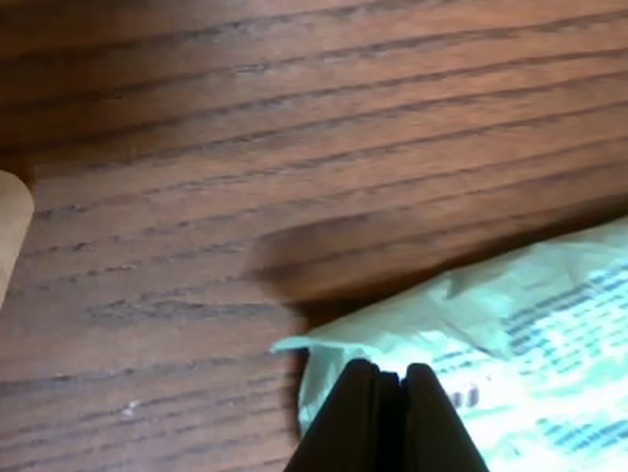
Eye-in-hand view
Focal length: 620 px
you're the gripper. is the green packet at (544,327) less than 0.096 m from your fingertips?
yes
